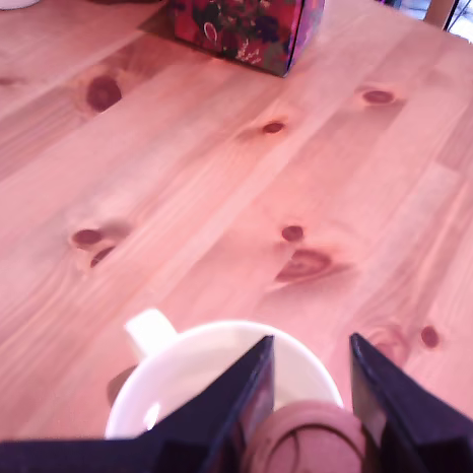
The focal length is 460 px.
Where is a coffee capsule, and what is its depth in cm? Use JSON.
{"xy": [305, 447], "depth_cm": 8.6}
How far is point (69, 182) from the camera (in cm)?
30.7
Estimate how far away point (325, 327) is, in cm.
27.2
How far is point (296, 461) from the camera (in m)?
0.085
